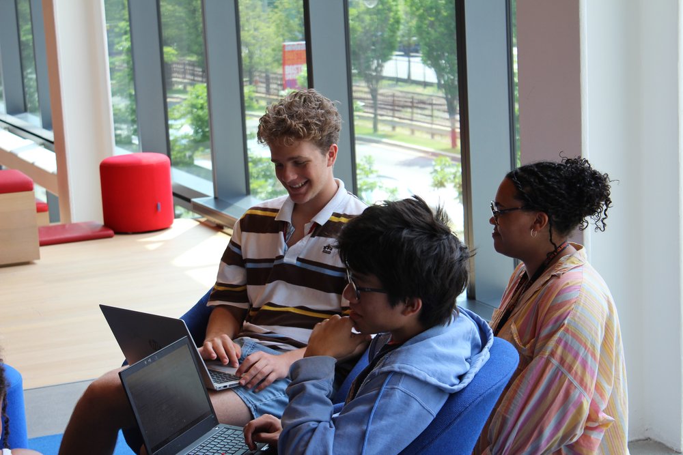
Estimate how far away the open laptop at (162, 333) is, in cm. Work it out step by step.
Endpoints: (99, 305), (239, 384)
Actual size ~ 44.5 cm
Size in the image = sqrt((239 - 99)**2 + (384 - 305)**2) = 161 px
Focal length ~ 810 px
Depth = focal length * actual size / size in the image = 810 * 44.5 / 161 = 223.9 cm
